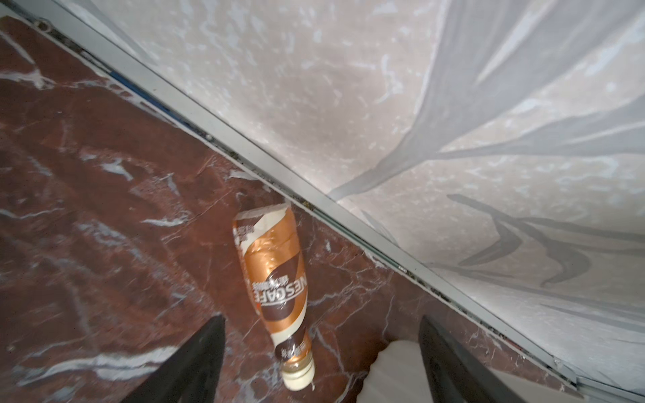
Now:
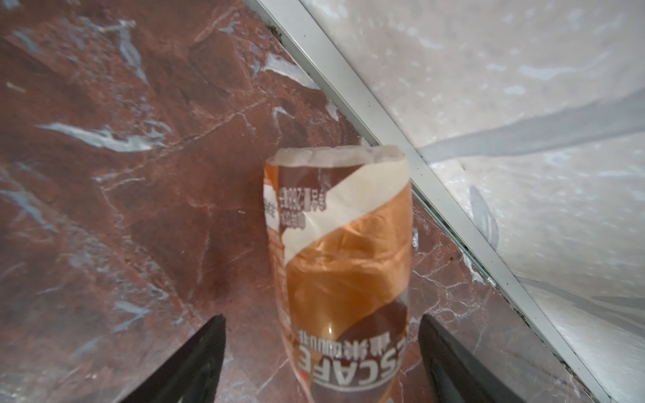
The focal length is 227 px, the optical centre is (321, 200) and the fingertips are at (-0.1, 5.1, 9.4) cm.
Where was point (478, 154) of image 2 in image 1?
[352, 193]
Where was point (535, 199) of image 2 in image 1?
[388, 211]
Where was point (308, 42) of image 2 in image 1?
[252, 156]
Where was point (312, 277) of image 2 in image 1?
[253, 257]
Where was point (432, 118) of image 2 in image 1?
[323, 179]
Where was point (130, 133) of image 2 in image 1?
[173, 217]
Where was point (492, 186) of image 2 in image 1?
[368, 208]
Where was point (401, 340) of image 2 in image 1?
[296, 280]
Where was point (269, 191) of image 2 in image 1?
[234, 230]
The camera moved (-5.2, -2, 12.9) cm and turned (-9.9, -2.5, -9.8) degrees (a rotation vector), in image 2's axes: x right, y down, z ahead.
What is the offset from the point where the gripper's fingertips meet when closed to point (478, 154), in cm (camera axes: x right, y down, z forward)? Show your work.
In image 1: (352, 193)
Lens distortion: small
Corrected for the turn = (352, 193) rotated by (9.9, 2.5, 9.8) degrees = (367, 160)
Disparity in x = 367 − 478 = -111 px
Pixels from centre = 367 − 321 = 46 px
Depth = (focal length × move right − pixels from centre × move ahead) / disparity = (227 × (-5.2) − 46 × 12.9) / (-111) = (-1180.4 − 593.4) / (-111) = -1773.8 / (-111) = 16.0 cm
Right of the camera ≈ 11.2 cm
Down from the camera ≈ -3.0 cm
From the fingertips = (right, down, depth) − fingertips = (11.2, -3.0, 16.0) − (-0.1, 5.1, 9.4) = (11.3, -8.1, 6.6) cm
Between the fingers? no
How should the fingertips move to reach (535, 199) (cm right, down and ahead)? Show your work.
In image 1: (388, 211)
Lens distortion: small
Corrected for the turn = (388, 211) rotated by (9.9, 2.5, 9.8) degrees = (400, 184)
Disparity in x = 400 − 535 = -135 px
Pixels from centre = 400 − 321 = 79 px
Depth = (focal length × move right − pixels from centre × move ahead) / disparity = (227 × (-5.2) − 79 × 12.9) / (-135) = (-1180.4 − 1019.1) / (-135) = -2199.5 / (-135) = 16.3 cm
Right of the camera = (x − centre x) × depth / focal length = (535 − 321) × 16.3 / 227 = 15.4 cm
Down from the camera = (y − centre y) × depth / focal length = (199 − 200) × 16.3 / 227 = -0.1 cm
From the fingertips = (right, down, depth) − fingertips = (15.4, -0.1, 16.3) − (-0.1, 5.1, 9.4) = (15.5, -5.2, 6.9) cm
Between the fingers? no
